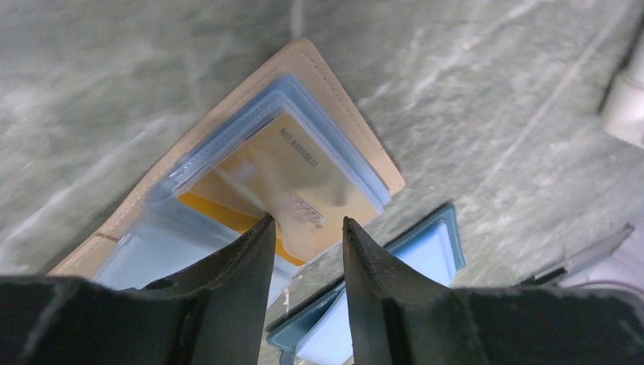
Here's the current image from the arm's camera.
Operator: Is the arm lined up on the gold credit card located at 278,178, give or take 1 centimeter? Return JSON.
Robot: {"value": false}
